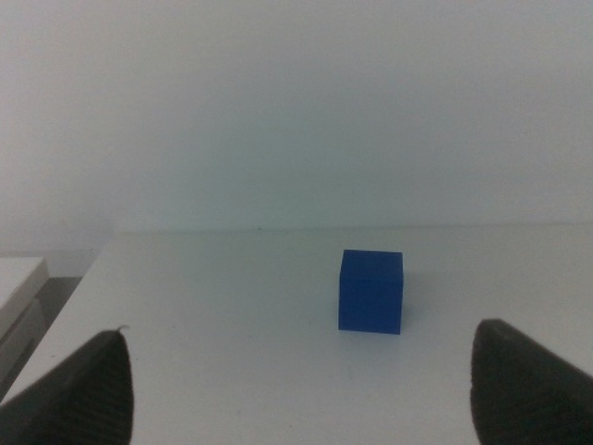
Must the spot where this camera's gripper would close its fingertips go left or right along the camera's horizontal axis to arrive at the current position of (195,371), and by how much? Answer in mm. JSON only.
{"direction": "left", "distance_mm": 79}

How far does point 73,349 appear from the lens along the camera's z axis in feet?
1.488

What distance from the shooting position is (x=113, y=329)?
1.566 ft

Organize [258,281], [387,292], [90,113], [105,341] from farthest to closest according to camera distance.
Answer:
1. [90,113]
2. [258,281]
3. [387,292]
4. [105,341]

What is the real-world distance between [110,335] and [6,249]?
62.5 cm

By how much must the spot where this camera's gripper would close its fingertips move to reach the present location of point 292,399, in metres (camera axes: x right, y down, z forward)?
(-0.005, 0.096, 0.275)

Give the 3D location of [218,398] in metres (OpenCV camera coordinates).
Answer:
(-0.056, 0.125, 0.396)

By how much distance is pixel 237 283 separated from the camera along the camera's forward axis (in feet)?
1.777

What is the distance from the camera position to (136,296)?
1.725 ft

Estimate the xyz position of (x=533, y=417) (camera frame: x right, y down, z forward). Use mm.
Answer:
(39, 32, 93)

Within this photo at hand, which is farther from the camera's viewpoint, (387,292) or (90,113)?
(90,113)

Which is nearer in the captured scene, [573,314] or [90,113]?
[573,314]

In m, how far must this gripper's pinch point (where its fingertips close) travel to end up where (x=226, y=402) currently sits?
0.295

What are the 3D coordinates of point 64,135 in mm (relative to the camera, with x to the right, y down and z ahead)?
(-249, -94, 602)

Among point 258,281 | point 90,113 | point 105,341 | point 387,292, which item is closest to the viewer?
point 105,341

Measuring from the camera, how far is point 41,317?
580 mm

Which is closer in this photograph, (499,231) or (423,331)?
(423,331)

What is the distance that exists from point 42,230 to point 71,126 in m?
0.134

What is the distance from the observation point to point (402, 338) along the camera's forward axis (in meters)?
0.454

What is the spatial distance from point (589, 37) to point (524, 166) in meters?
0.139

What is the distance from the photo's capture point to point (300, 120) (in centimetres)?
59.3

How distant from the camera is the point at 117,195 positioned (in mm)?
630

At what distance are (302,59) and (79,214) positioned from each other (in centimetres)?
30.6

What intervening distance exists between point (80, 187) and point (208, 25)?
0.230m

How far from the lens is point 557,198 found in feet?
2.052

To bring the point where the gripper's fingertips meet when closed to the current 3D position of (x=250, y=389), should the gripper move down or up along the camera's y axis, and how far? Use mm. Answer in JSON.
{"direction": "down", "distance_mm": 92}

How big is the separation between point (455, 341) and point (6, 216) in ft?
1.669
